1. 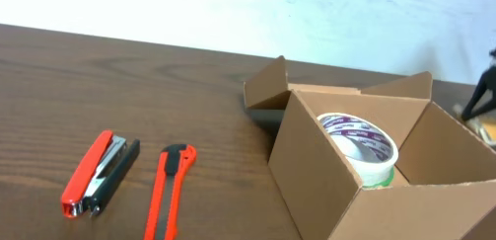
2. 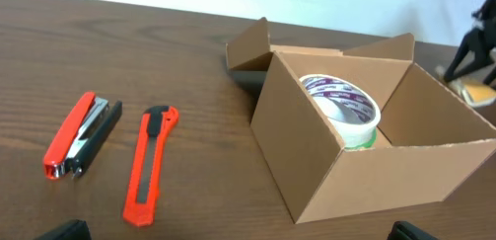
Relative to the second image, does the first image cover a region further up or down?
up
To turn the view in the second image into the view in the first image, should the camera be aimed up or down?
up
